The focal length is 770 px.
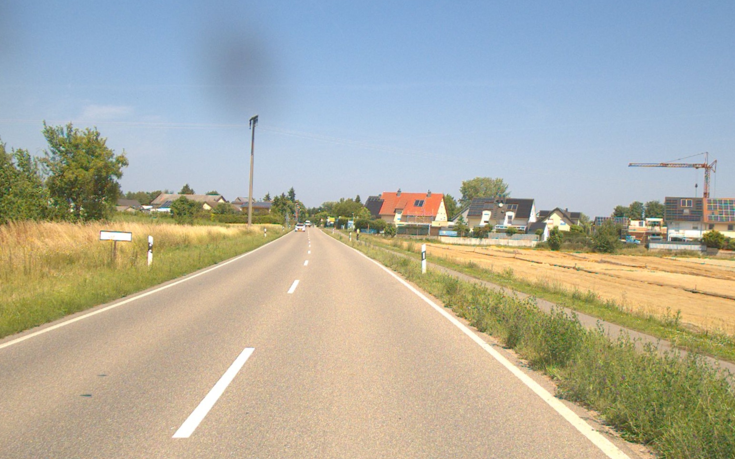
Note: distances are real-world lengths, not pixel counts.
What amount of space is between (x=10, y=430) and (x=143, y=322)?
6.26 meters

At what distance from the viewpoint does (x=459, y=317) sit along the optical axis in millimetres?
13298

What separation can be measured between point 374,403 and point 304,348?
3083mm

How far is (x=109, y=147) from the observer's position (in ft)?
132

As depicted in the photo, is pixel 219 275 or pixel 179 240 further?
pixel 179 240

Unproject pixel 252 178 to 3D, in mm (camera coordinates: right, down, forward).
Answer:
(-11889, -4982, 79233)

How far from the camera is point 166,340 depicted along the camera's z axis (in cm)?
1015

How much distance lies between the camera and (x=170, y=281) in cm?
2008

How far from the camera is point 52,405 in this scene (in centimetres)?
655

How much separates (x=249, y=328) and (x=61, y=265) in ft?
53.3

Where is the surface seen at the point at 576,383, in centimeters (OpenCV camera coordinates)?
(191, 134, 700)

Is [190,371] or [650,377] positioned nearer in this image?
[650,377]

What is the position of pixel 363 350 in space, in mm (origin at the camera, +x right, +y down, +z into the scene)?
(-53, 1434, 9568)

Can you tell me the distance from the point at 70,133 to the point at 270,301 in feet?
99.2

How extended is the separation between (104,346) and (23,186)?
2827cm

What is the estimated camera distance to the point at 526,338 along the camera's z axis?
32.3ft

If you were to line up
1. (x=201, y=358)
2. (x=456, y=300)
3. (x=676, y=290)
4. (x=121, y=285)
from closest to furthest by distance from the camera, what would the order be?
1. (x=201, y=358)
2. (x=456, y=300)
3. (x=121, y=285)
4. (x=676, y=290)

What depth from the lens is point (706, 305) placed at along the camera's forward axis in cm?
2833

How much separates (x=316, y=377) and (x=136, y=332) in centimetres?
407

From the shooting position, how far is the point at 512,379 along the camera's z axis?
779cm

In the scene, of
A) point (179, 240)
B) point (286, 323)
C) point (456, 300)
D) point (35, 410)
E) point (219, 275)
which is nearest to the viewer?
point (35, 410)

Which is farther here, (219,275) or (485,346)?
(219,275)

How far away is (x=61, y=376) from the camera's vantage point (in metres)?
7.79
